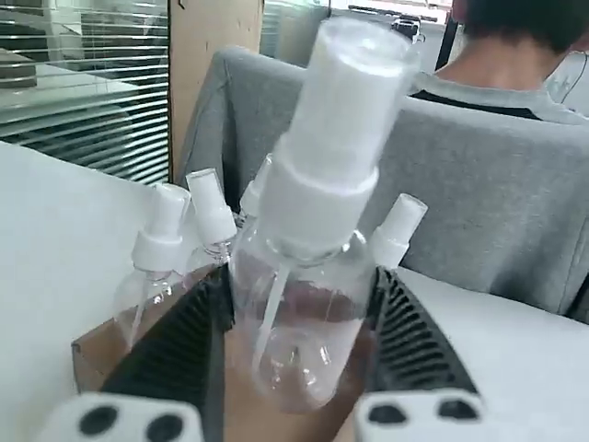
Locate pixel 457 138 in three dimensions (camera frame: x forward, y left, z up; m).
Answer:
(0.382, -0.143, 0.076)

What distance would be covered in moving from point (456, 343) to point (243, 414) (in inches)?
8.11

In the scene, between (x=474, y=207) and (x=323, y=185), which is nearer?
(x=323, y=185)

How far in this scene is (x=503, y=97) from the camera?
0.451 metres

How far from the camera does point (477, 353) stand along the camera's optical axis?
1.217 ft

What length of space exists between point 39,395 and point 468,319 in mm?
363

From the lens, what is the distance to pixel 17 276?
1.155 feet

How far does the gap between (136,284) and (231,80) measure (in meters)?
0.310

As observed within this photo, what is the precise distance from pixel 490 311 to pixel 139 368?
1.367ft

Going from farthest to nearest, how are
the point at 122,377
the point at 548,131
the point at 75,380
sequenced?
the point at 548,131 → the point at 75,380 → the point at 122,377

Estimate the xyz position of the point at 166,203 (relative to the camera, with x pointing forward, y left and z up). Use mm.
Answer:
(202, 66, 8)

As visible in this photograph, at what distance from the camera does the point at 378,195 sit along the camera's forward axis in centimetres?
43.8

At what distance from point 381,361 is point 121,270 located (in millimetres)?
342

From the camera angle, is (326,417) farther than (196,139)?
No

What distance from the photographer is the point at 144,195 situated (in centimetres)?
51.7

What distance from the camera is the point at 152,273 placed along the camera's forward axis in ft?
0.702

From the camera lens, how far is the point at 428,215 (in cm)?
42.6

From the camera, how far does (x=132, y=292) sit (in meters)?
0.220

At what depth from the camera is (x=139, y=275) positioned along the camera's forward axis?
0.715ft

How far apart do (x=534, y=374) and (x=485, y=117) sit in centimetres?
23.0

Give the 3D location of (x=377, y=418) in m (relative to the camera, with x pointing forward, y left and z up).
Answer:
(0.075, -0.014, -0.035)

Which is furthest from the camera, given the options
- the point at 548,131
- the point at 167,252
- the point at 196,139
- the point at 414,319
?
the point at 196,139

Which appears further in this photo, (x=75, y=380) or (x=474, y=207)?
(x=474, y=207)
